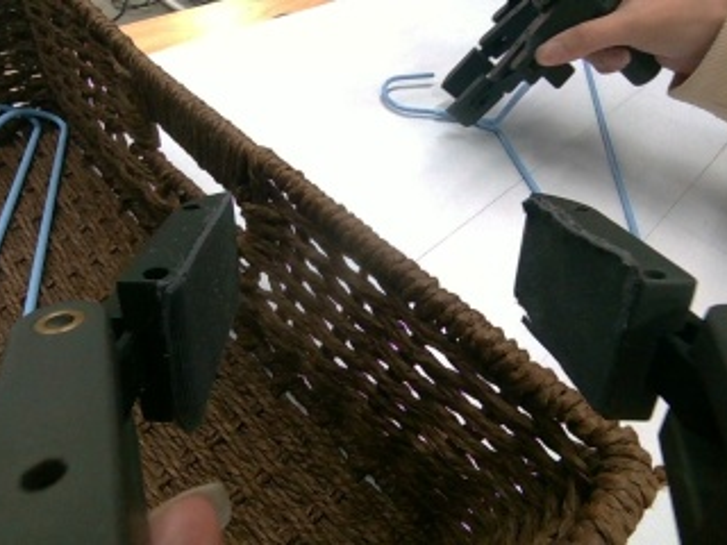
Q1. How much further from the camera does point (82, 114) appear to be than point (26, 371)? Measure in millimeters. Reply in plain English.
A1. Measured from the camera, point (82, 114) sits behind point (26, 371) by 221mm.

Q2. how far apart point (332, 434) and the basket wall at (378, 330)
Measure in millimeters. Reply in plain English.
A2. The estimated distance from the basket wall at (378, 330) to point (332, 434) is 82mm.

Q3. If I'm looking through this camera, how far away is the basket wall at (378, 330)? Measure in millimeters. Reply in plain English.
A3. The range from the camera to the basket wall at (378, 330) is 163mm.

